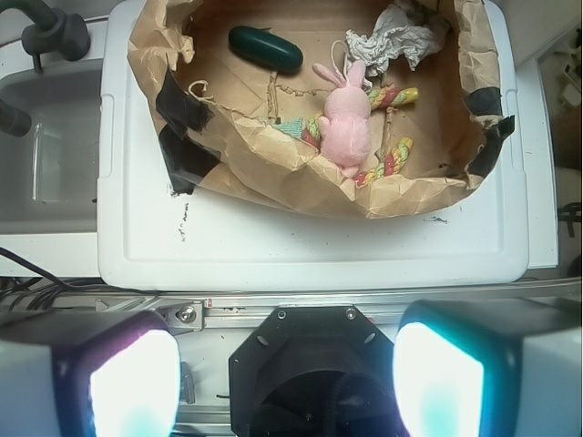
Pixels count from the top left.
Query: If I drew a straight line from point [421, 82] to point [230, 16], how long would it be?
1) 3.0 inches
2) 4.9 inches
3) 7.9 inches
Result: 3
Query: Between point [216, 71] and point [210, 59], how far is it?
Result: 0.5 inches.
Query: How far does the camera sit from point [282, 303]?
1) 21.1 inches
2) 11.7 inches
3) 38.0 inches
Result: 2
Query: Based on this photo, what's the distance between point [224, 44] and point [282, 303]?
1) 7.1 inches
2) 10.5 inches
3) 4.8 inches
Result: 2
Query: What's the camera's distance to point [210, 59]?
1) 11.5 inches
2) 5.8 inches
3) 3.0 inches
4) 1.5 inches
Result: 1
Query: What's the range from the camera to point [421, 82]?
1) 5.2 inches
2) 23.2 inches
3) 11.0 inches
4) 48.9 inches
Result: 3
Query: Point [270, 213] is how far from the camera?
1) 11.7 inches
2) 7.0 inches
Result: 1
